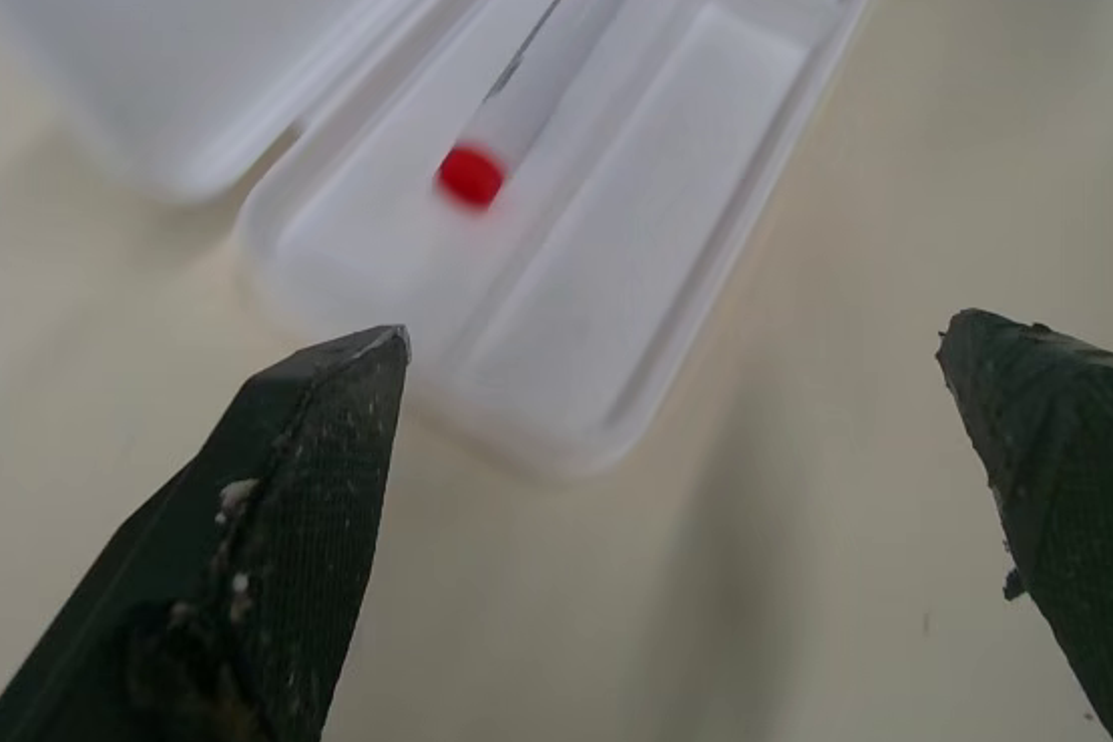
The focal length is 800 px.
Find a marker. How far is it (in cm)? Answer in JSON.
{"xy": [525, 95], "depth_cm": 20.0}
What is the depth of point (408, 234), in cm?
18.0
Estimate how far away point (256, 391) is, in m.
0.075
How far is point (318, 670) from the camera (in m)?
0.070
